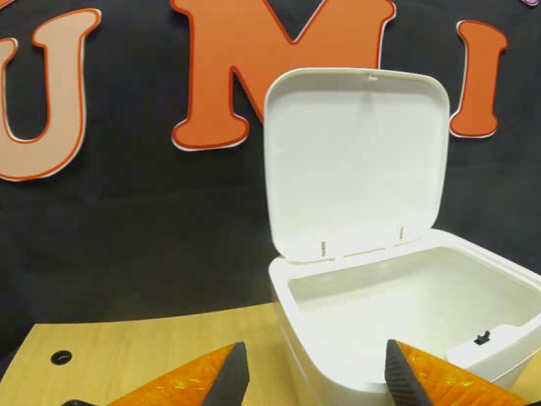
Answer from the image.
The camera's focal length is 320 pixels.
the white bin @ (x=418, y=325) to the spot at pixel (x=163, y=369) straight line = 455mm.
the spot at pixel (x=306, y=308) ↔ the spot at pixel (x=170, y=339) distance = 404mm.
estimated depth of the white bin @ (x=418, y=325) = 347mm.
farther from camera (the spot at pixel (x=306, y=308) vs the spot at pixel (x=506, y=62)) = The spot at pixel (x=506, y=62).
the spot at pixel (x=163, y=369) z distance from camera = 491mm.
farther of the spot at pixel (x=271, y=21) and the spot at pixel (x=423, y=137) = The spot at pixel (x=271, y=21).
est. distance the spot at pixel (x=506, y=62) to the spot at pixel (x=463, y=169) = 287mm.
